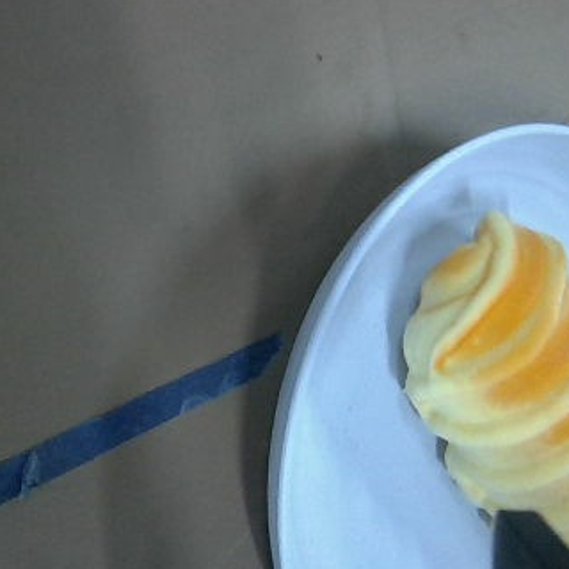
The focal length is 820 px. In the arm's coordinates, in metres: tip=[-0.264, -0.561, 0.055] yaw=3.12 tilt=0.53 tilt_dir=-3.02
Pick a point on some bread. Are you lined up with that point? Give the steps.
Bread: at (548, 397)
Going straight down, the gripper lands at: (106, 456)
Error right in the image ≈ 0.112 m
Error up in the image ≈ 0.008 m
Image right, in the arm's axes = (cos(yaw), sin(yaw)) = (cos(3.12), sin(3.12)) = (-1.000, 0.022)
Image up, in the arm's axes = (-sin(yaw), cos(yaw)) = (-0.022, -1.000)
Move = error right * image right + error up * image up = 0.112 * (-1.000, 0.022) + 0.008 * (-0.022, -1.000) = (-0.112, -0.006) m
New position = tip + move = (-0.264, -0.561) + (-0.112, -0.006) = (-0.376, -0.567) m
Distance to move = sqrt((-0.112)^2 + (-0.006)^2) = 0.112 m
Lined up (within 0.02 m)? 0.112 >= 0.02, so no
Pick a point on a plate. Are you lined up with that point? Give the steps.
Plate: at (361, 521)
Going straight down, the gripper lands at: (106, 456)
Error right in the image ≈ 0.084 m
Error up in the image ≈ -0.034 m
Image right, in the arm's axes = (cos(yaw), sin(yaw)) = (cos(3.12), sin(3.12)) = (-1.000, 0.022)
Image up, in the arm's axes = (-sin(yaw), cos(yaw)) = (-0.022, -1.000)
Move = error right * image right + error up * image up = 0.084 * (-1.000, 0.022) + (-0.034) * (-0.022, -1.000) = (-0.083, 0.036) m
New position = tip + move = (-0.264, -0.561) + (-0.083, 0.036) = (-0.347, -0.525) m
Distance to move = sqrt((-0.083)^2 + 0.036^2) = 0.090 m
Lined up (within 0.02 m)? 0.090 >= 0.02, so no
